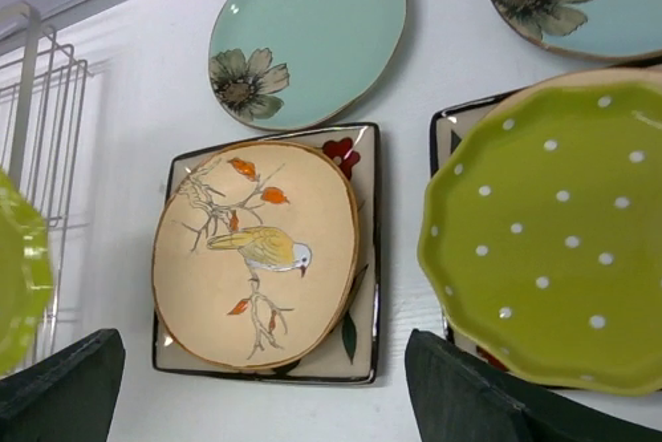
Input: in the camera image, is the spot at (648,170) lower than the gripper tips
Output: no
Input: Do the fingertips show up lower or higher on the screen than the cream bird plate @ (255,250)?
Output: lower
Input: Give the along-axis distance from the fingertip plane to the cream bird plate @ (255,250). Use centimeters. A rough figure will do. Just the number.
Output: 22
